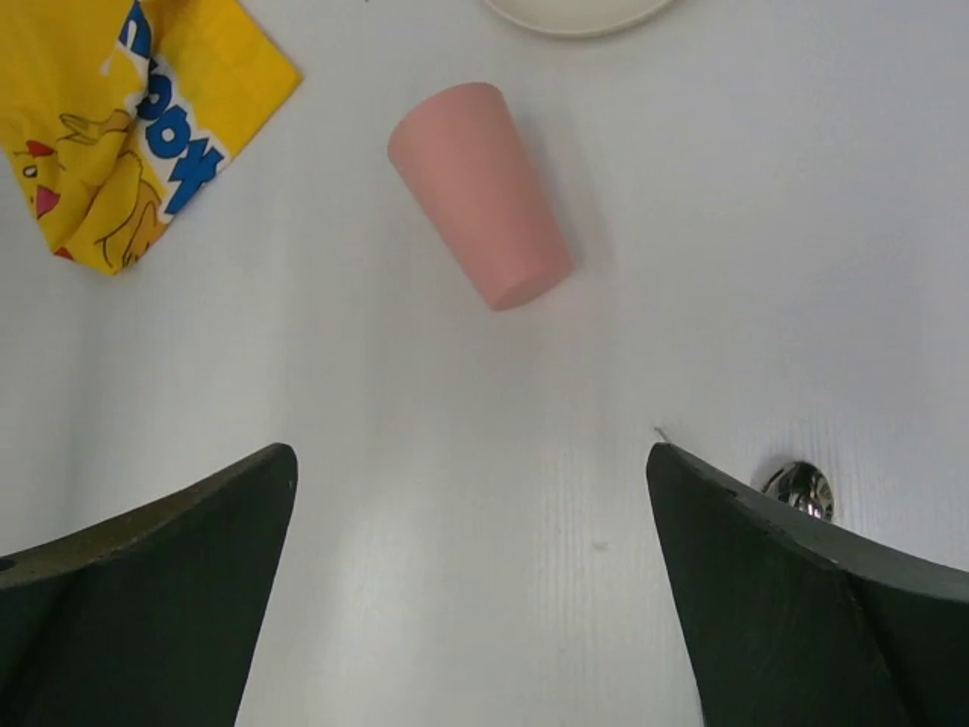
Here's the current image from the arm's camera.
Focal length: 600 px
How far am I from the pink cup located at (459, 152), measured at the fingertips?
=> 25.8 centimetres.
